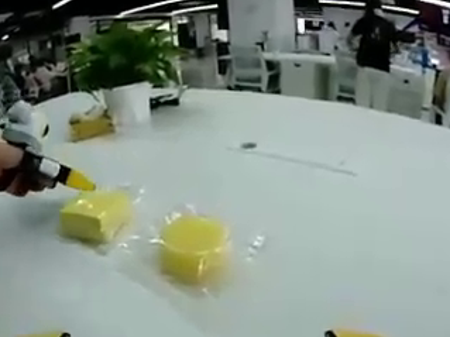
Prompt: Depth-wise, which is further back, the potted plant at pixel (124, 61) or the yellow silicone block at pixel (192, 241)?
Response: the potted plant

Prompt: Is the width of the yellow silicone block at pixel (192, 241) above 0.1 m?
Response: no

